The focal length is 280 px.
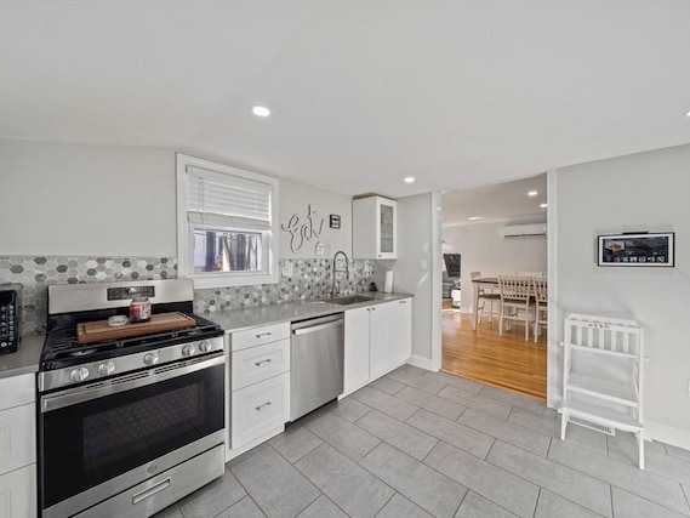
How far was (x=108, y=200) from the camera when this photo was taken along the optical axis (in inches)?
72.4

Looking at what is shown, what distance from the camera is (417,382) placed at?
307cm

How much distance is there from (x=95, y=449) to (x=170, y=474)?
1.34 feet

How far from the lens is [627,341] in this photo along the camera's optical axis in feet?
7.27

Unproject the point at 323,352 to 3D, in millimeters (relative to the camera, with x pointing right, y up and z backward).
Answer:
(-196, -811, -2433)

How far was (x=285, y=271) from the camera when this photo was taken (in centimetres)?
288

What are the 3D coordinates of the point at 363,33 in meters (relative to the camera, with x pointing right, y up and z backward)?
(0.06, 0.80, -1.01)

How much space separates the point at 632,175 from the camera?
225 centimetres

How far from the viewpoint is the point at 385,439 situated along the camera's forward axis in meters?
2.11

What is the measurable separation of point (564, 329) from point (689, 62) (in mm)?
1972

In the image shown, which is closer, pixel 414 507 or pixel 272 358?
pixel 414 507

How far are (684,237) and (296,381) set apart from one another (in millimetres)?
3052

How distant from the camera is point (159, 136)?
1822 millimetres

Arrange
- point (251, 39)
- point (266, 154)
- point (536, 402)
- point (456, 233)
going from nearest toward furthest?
point (251, 39) < point (266, 154) < point (536, 402) < point (456, 233)

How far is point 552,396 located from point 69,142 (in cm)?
420

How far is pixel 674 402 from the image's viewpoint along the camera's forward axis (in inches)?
83.4

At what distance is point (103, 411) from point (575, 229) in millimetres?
3499

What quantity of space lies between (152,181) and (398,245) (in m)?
2.77

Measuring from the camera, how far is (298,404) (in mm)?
2255

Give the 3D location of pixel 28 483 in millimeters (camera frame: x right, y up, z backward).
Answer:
(-1326, -939, -1146)

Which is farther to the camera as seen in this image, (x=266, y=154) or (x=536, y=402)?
(x=536, y=402)

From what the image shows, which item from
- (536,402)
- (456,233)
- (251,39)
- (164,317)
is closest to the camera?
(251,39)
